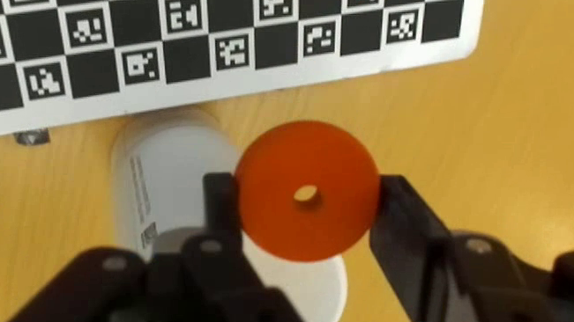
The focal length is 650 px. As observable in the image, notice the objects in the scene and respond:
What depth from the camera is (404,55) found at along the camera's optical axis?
1.009ft

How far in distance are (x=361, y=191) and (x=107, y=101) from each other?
14.0cm

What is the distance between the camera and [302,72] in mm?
293

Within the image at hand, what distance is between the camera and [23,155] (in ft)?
0.94

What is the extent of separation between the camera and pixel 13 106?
0.821 feet

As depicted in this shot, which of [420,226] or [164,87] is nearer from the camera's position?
[420,226]

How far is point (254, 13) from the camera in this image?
27.0 centimetres

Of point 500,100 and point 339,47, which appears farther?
point 500,100

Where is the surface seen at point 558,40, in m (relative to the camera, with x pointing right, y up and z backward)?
(0.142, 0.065, -0.368)

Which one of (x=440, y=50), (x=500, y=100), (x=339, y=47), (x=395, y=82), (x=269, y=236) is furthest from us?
(x=500, y=100)

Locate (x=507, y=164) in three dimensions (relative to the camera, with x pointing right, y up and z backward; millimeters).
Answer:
(128, -1, -409)

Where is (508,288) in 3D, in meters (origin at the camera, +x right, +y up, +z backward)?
(0.037, -0.021, -0.118)

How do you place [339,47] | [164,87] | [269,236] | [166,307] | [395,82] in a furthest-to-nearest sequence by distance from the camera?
[395,82], [339,47], [164,87], [269,236], [166,307]

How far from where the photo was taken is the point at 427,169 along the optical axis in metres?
0.39

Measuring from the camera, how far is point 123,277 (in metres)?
0.11

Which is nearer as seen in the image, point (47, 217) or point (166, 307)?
point (166, 307)

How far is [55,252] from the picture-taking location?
1.058 ft

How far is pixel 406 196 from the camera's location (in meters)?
0.16

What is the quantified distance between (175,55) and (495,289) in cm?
18.5

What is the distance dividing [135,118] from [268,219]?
154 mm

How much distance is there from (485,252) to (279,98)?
0.20 m

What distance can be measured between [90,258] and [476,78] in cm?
28.8

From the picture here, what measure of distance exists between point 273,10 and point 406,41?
0.07 meters
